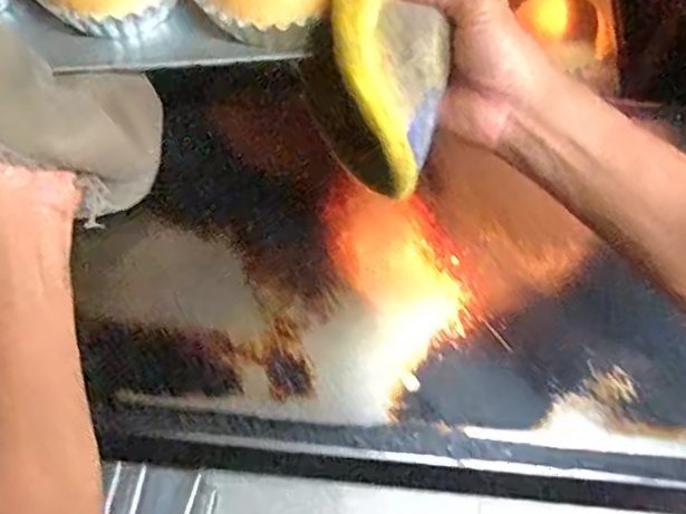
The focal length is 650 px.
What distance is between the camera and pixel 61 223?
0.383 metres

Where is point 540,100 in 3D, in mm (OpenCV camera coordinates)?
(113, -89, 369)

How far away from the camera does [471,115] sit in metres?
0.390

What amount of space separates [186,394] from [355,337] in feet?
0.377

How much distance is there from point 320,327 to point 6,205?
8.14 inches

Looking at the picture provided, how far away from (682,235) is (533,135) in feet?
0.311

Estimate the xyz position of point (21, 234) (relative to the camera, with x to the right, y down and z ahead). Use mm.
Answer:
(-176, -13, 360)

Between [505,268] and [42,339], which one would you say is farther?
[505,268]

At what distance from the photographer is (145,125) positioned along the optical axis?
0.426 m

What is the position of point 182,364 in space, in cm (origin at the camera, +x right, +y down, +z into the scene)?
(-10.4, 6.9, 43.1)

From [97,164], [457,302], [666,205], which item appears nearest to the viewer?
[666,205]

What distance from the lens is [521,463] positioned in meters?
0.417

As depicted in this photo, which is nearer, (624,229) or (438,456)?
(624,229)

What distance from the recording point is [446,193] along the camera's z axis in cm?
50.8

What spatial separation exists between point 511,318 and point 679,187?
0.147 m

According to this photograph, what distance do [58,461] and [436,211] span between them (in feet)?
0.991

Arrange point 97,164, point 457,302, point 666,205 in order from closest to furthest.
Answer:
point 666,205 → point 97,164 → point 457,302

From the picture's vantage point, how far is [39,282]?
0.360m

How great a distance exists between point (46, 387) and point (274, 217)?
201 millimetres

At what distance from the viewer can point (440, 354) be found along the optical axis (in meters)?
0.444

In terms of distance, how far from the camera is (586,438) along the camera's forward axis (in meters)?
0.420

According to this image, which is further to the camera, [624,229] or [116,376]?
[116,376]

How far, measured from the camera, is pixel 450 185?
1.677ft
